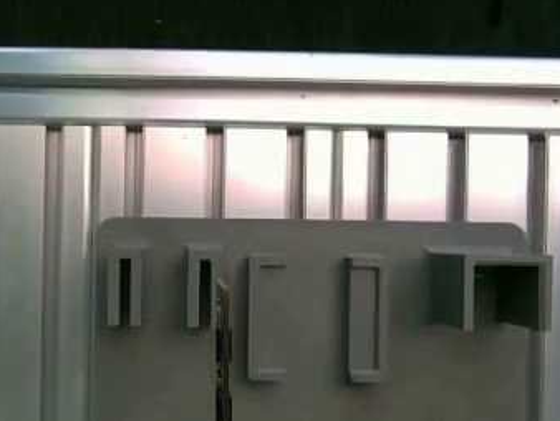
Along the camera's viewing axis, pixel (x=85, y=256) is 31 cm out.
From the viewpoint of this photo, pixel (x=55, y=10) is 109 cm away.
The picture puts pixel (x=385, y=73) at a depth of 33 cm.
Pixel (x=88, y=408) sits 31 cm from the camera.
